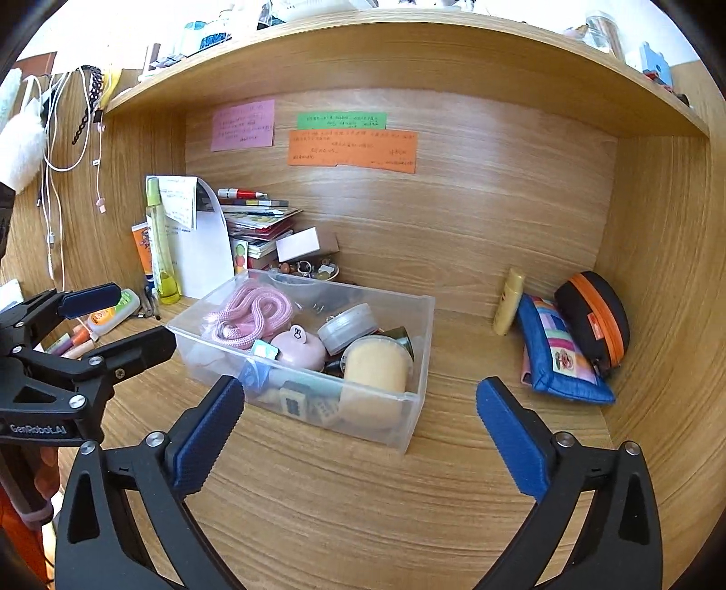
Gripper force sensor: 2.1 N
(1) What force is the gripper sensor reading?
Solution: 2.1 N
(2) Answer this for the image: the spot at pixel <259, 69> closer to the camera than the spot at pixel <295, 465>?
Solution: No
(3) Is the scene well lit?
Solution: Yes, the scene is brightly and fairly evenly lit.
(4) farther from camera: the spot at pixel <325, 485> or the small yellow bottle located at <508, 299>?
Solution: The small yellow bottle located at <508, 299>
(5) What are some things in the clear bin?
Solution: Pink cord, round containers, small blue item
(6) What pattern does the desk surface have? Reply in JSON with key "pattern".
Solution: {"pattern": "wood grain"}
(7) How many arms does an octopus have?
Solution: Eight arms
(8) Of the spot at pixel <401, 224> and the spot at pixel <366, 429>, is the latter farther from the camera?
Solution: No
